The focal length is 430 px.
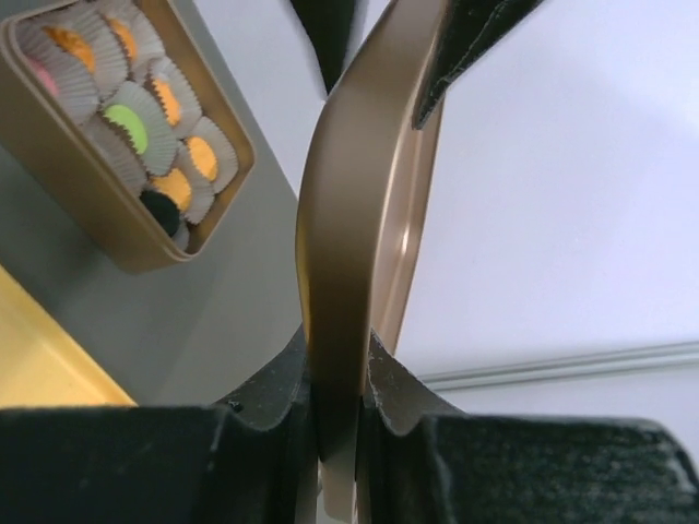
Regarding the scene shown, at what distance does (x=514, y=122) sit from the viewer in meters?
0.547

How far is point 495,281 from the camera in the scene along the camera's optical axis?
713mm

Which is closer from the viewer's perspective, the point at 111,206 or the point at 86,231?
the point at 111,206

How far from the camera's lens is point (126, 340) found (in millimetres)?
330

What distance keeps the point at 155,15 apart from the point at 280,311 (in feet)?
1.120

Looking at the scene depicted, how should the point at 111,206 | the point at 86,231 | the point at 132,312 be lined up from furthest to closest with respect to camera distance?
the point at 132,312, the point at 86,231, the point at 111,206

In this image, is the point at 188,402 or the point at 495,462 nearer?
the point at 495,462

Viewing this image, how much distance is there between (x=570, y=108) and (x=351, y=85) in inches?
21.54

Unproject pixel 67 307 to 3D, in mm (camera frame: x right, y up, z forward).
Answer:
(-195, -29, 292)

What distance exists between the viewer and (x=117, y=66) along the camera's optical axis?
0.347 m

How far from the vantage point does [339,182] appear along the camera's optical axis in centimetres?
7.4

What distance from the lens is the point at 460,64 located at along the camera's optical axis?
123 mm

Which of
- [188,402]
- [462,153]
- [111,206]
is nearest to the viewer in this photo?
[111,206]

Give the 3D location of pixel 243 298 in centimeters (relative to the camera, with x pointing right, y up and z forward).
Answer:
(-11.9, -3.7, 48.0)

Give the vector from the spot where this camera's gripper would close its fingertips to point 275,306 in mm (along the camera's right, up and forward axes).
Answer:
(-89, -31, 391)

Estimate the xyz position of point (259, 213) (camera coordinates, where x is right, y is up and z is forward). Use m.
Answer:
(-0.116, 0.067, 0.551)

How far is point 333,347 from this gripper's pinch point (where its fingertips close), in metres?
0.065

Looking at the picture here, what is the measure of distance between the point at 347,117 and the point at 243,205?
464mm

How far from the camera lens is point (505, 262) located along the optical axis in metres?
0.686

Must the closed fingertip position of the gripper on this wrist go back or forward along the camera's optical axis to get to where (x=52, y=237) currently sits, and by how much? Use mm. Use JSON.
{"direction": "forward", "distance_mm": 145}

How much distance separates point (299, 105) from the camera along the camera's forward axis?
0.577 meters

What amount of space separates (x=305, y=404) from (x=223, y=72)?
560mm

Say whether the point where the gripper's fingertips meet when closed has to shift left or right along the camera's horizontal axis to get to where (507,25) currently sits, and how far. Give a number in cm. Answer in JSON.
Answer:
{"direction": "right", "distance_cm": 4.5}

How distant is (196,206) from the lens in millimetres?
409

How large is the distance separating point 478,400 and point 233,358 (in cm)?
54.8

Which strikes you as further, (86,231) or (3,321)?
(86,231)

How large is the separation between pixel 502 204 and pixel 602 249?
173 mm
